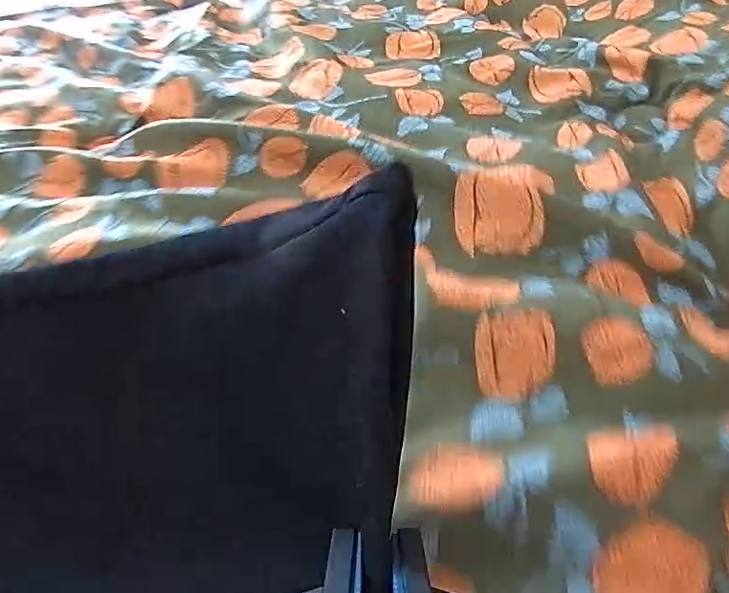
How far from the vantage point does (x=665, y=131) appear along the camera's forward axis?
359mm

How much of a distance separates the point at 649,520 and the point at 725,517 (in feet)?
0.116

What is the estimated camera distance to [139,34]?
23.28 inches

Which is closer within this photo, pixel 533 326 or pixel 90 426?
pixel 90 426

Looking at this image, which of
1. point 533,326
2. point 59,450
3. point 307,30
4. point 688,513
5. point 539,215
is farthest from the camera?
point 307,30

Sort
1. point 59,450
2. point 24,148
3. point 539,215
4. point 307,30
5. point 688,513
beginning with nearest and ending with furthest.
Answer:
point 59,450, point 688,513, point 539,215, point 24,148, point 307,30

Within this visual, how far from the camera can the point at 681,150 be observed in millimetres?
340

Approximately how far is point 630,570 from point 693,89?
32.8cm

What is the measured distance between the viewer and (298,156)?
34.5 cm

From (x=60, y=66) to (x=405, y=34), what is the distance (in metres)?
0.371

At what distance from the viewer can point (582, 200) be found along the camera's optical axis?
0.998ft

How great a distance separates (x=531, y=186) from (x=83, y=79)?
0.455 m

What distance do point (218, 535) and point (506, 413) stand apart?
11.9cm

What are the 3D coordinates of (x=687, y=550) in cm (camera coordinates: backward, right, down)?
(-16.7, 11.2, 8.3)

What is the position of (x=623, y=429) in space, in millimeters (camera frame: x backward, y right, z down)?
(-198, 95, 46)

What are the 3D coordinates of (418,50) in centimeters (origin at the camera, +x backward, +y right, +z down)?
(-47.3, 4.4, -21.1)

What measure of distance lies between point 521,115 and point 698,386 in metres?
0.244

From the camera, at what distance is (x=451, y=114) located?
390mm

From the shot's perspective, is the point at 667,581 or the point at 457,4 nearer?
the point at 667,581

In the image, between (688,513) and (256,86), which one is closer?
(688,513)

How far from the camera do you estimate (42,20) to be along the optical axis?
0.679 metres

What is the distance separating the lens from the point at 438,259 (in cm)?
27.8

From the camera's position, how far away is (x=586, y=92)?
0.398m
